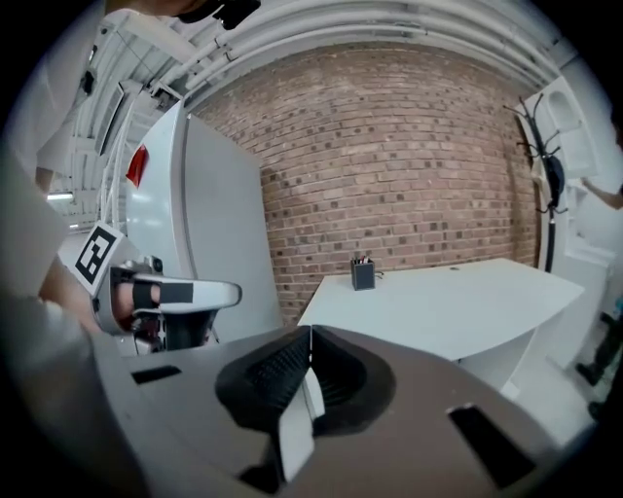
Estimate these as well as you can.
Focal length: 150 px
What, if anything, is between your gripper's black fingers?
A thin white object
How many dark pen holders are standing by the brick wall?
One
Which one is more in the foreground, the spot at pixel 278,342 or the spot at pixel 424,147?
the spot at pixel 278,342
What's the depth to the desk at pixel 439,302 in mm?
418 mm
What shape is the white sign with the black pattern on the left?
Square
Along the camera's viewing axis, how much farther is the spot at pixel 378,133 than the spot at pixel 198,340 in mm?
544 mm
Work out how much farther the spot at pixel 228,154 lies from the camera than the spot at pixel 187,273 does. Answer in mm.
189 mm
